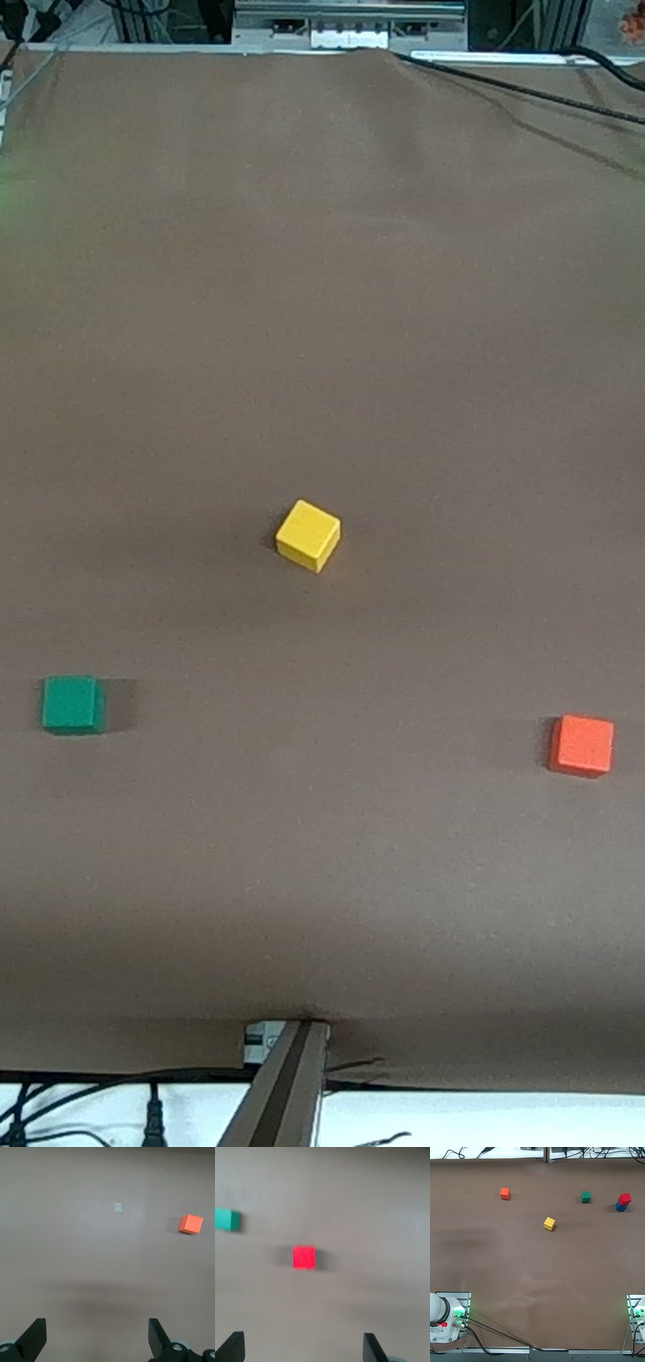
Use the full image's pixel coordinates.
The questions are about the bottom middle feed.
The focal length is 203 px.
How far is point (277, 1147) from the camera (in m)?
0.513
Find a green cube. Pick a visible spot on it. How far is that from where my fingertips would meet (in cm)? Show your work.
Where the fingertips would meet: at (306, 1338), depth ≈ 16.4 cm
Green cube: at (225, 1219), depth ≈ 49.1 cm
Forward = object depth − fingertip depth = 49.1 − 16.4 = 32.7 cm
Right of the fingertips ≈ -21.9 cm
Down from the fingertips ≈ -17.0 cm
Total distance = √(forward² + right² + down²) = √(32.7² + (-21.9)² + (-17.0)²) = 42.9 cm
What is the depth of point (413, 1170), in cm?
52.4
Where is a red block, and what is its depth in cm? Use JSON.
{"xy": [303, 1257], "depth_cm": 49.9}
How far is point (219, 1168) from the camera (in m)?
0.519
